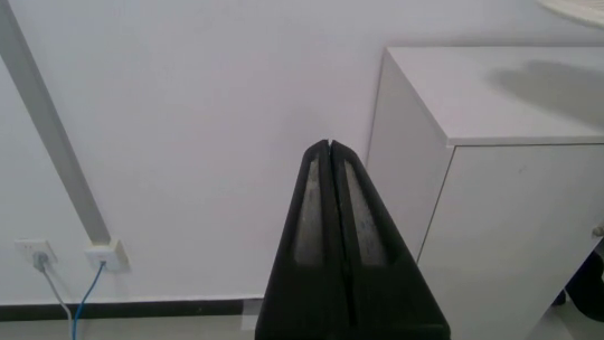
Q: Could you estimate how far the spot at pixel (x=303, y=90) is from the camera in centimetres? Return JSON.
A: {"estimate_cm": 55.4}
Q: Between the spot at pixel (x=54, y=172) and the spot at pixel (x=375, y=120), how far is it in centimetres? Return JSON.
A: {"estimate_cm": 54.3}
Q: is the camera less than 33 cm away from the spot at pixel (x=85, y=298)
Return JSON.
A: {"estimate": false}
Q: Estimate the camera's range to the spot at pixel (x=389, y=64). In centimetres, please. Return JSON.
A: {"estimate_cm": 49.1}
